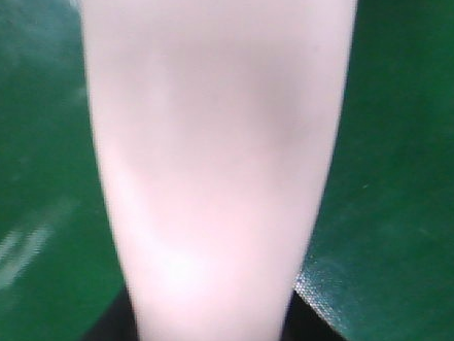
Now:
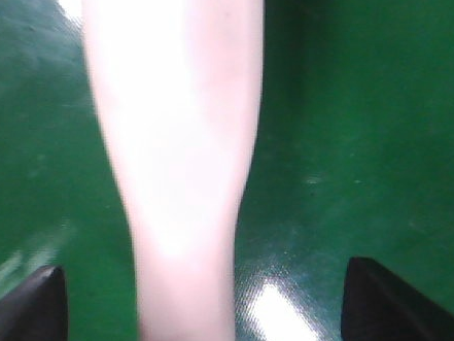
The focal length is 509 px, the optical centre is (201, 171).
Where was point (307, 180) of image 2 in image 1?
hidden
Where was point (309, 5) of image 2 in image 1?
out of view
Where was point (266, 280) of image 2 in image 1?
hidden
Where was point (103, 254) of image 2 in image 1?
[94, 263]
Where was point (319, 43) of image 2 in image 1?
hidden
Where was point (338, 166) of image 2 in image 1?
[345, 170]
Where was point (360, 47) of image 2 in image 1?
[371, 42]
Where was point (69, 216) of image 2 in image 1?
[57, 223]
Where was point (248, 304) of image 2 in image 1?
hidden
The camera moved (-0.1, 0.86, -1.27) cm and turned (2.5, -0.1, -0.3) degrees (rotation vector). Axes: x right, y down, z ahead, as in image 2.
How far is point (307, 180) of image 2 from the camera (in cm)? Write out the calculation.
Match in image 1: hidden, so can't triangulate
Estimated depth ≈ 17.7 cm
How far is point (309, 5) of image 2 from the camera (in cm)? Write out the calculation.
Match in image 1: out of view, so can't triangulate
Estimated depth ≈ 15.8 cm
